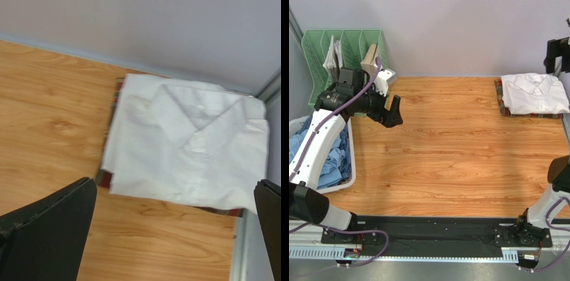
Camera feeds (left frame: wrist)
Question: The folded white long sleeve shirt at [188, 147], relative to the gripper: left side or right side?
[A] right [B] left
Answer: A

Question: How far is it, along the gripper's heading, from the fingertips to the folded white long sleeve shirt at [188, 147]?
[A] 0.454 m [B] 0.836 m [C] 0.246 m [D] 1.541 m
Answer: C

